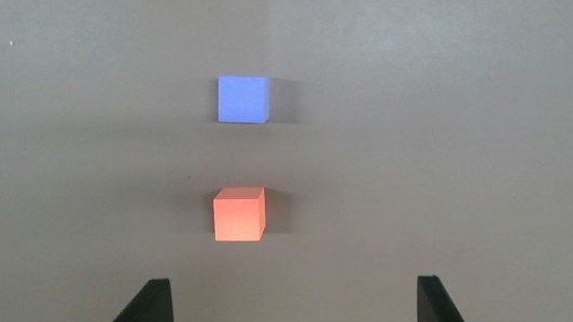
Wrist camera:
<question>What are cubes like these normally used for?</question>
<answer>They are normally used for stacking, building or sorting.</answer>
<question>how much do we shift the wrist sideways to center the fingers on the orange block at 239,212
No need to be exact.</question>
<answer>99 mm left</answer>
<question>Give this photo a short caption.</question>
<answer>Two colored cubes on a gray surface</answer>
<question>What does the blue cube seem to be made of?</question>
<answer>It looks like it is made of foam, plastic or painted wood, though it's hard to be sure.</answer>
